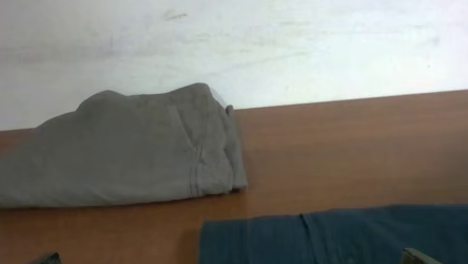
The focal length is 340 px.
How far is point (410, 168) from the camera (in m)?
0.441
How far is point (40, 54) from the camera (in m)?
0.565
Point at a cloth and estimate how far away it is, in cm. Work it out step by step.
Pixel: (141, 148)
Edges: (1, 156), (238, 137)
Apparent size = √((238 − 1)² + (156 − 137)²) = 238 px
Actual size ≈ 31.4 cm
Depth = focal length × actual size / apparent size = 340 × 31.4 / 238 = 44.9 cm
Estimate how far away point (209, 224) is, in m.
0.346
